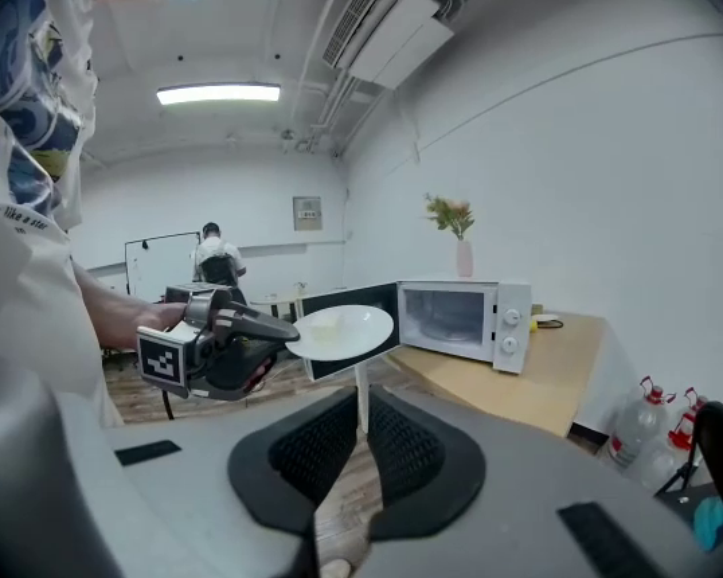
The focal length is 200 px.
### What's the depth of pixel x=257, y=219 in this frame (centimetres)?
274.2 cm

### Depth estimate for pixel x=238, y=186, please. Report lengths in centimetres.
255.5 cm

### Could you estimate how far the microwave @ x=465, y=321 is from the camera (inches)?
23.5 in

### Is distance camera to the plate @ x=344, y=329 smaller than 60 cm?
yep

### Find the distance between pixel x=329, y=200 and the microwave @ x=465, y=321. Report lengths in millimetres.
3190 mm

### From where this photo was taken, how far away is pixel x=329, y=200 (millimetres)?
3227 mm

